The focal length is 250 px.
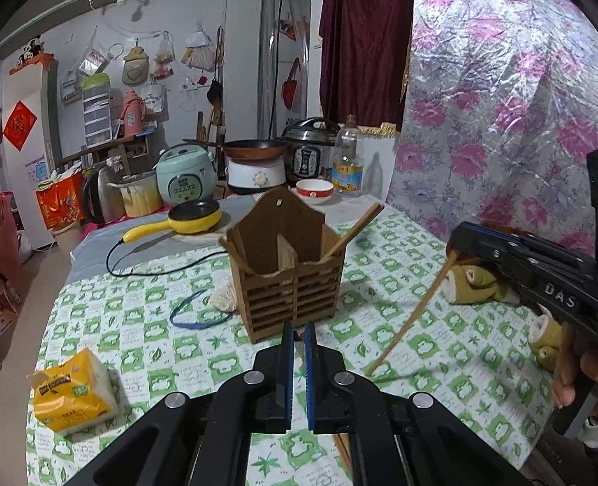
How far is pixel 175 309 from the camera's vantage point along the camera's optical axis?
38.0 cm

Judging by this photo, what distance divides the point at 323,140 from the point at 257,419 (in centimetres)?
98.5

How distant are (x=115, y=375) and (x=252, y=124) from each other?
2.27m

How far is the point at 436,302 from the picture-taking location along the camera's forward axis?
0.42m

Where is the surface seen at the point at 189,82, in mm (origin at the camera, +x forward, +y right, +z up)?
(1790, -972, 1465)

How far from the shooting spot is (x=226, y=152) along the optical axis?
2.792 feet

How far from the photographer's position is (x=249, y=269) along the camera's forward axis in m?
0.28

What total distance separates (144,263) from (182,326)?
237mm

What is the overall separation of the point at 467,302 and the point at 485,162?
0.39 meters

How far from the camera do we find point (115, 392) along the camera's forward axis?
0.771 ft

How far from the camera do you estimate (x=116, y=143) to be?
143.2cm

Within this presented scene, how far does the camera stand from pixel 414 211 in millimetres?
811

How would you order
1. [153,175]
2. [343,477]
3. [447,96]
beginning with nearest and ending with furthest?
1. [343,477]
2. [447,96]
3. [153,175]

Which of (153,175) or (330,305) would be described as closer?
(330,305)

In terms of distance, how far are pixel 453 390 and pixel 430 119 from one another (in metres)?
0.71

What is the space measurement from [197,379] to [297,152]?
853mm

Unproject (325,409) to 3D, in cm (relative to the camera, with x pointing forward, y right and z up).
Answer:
(6.3, 0.8, -4.9)

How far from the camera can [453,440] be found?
0.04m

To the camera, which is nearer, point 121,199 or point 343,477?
point 343,477

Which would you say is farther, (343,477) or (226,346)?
(226,346)

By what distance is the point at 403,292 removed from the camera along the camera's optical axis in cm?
44.1

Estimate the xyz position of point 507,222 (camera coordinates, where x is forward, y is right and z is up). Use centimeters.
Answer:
(51.5, 56.7, 7.3)

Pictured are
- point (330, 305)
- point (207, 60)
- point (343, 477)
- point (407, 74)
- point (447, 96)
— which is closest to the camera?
point (343, 477)
